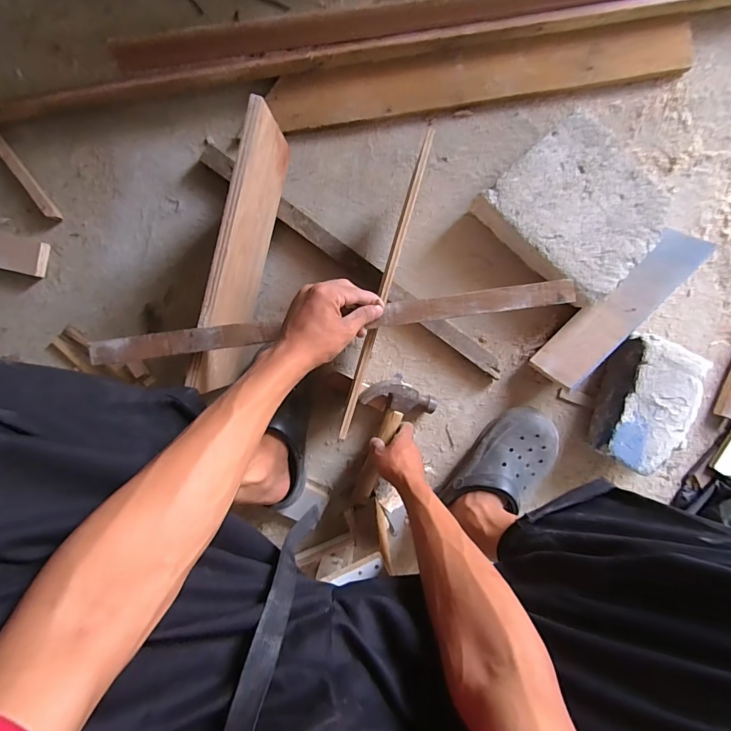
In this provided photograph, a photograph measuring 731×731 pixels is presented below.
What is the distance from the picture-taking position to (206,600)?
336 mm

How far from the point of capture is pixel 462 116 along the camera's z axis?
64.5 centimetres

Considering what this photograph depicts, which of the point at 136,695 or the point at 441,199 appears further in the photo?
the point at 441,199

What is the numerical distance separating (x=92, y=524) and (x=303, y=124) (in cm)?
63.3

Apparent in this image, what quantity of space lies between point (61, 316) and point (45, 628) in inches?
23.81

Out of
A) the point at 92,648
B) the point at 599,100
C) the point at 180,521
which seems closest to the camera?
the point at 92,648

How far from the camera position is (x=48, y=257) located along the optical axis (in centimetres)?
65.2

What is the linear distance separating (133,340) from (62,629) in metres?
0.35

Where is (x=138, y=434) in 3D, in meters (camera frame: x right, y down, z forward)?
(-0.227, 0.069, 0.391)

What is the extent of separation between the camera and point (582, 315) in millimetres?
645

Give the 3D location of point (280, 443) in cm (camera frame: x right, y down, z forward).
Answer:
(-12.6, 11.5, 58.1)

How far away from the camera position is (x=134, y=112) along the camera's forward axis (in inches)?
24.68

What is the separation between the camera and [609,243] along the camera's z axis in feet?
1.95

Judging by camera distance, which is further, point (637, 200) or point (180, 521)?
point (637, 200)

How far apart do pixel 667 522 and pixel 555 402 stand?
0.978 feet

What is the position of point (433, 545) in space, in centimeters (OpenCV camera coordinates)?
(7.1, 18.9, 40.9)

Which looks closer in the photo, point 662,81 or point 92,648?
point 92,648

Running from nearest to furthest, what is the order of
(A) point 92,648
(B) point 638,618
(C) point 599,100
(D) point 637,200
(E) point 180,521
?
1. (A) point 92,648
2. (E) point 180,521
3. (B) point 638,618
4. (D) point 637,200
5. (C) point 599,100

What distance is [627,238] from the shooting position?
1.940ft

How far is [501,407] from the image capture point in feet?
2.24

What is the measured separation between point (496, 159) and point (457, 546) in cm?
59.9

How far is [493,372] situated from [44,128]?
0.84 meters

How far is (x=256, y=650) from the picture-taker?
0.32 metres
